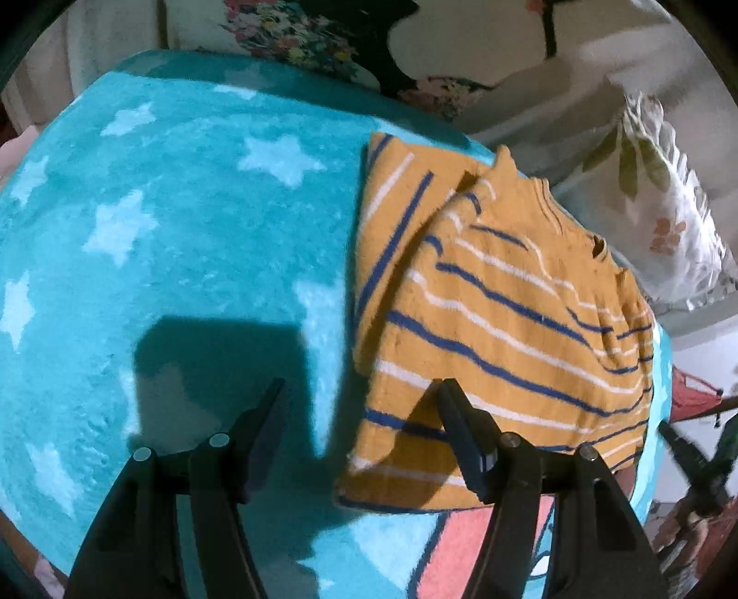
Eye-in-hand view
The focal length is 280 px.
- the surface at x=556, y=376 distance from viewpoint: 15.1 cm
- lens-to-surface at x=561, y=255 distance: 19.4 cm
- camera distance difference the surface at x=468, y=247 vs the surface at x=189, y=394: 3.7 cm
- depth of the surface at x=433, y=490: 11.2 cm
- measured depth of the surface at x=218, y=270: 13.3 cm
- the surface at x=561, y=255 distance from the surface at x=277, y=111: 25.6 cm
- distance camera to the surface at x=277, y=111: 17.1 cm
